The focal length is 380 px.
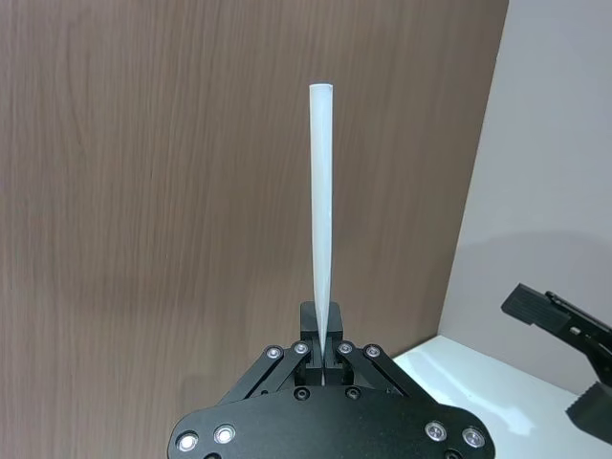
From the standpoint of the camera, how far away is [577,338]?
8.50 inches

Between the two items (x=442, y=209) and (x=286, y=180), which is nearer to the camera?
(x=286, y=180)

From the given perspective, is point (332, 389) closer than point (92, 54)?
Yes

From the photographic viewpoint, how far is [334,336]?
15.2 centimetres

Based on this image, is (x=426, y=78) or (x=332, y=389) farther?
(x=426, y=78)

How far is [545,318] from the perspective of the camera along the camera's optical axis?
0.718ft

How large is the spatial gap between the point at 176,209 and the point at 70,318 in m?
0.110

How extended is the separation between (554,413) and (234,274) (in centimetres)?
56.5

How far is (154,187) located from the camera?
0.290 meters

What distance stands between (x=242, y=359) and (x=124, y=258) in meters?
0.178

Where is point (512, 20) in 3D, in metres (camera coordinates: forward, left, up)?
(0.637, -0.354, 0.361)

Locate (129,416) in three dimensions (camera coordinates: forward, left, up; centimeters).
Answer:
(32.4, 15.2, -16.1)

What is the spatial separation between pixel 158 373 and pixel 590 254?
653 mm

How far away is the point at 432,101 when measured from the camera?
54.3cm

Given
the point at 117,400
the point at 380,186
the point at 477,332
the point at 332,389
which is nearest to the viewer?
the point at 332,389

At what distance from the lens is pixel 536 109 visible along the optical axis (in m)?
0.626

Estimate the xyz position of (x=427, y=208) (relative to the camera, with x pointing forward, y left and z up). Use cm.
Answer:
(61.4, -20.1, 3.7)

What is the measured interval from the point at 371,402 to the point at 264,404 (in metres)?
0.031

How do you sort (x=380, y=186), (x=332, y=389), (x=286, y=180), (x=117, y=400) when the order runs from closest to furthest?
(x=332, y=389)
(x=117, y=400)
(x=286, y=180)
(x=380, y=186)

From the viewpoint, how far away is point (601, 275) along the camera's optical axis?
59.2 centimetres

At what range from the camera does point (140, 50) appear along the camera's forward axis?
0.256 m

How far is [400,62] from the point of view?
0.468 m

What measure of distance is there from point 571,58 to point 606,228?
0.888 feet
